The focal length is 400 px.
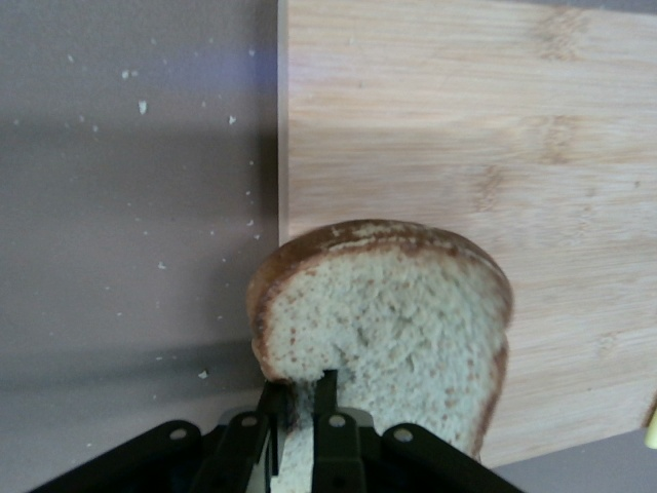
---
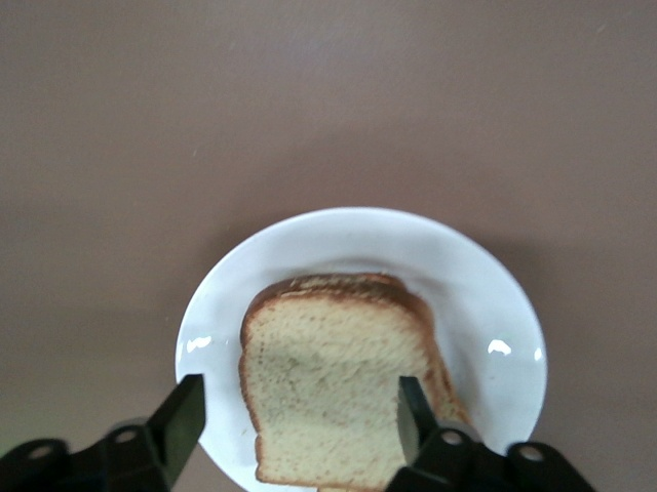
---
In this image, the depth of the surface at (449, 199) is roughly twenty-four centimetres.
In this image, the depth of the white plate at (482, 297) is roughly twenty-three centimetres.
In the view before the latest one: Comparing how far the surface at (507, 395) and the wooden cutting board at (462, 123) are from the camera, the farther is the surface at (507, 395).
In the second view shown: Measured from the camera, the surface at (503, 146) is twenty-three centimetres away.
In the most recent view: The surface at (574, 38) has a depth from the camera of twenty-one centimetres.
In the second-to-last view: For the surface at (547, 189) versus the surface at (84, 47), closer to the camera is the surface at (84, 47).
